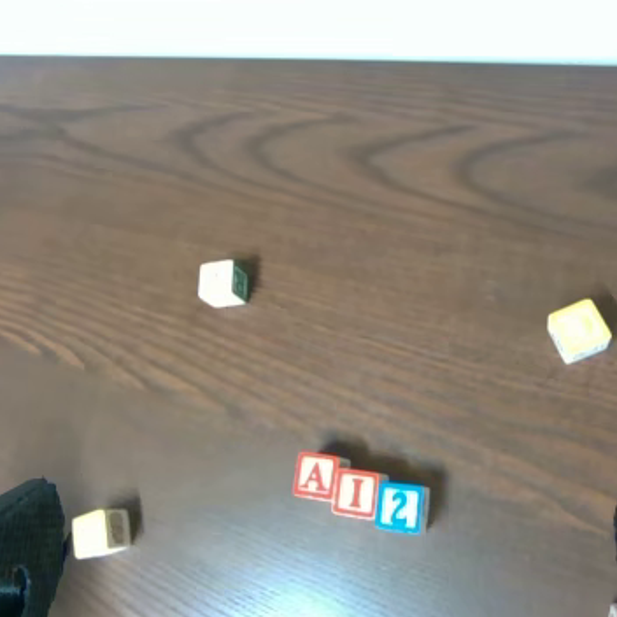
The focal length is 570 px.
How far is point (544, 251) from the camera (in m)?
0.42
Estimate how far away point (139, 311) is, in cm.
53.3
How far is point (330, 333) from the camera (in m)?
0.46
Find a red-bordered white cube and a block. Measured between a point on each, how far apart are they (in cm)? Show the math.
Red-bordered white cube: at (358, 482), depth ~ 38.5 cm
Block: at (575, 326), depth ~ 37.1 cm
Difference in the image plane ~ 17.7 cm
Depth difference = 38.5 - 37.1 = 1.4 cm
Total distance = sqrt(difference in the image plane**2 + depth difference**2) = sqrt(17.7**2 + 1.4**2) = 17.8 cm
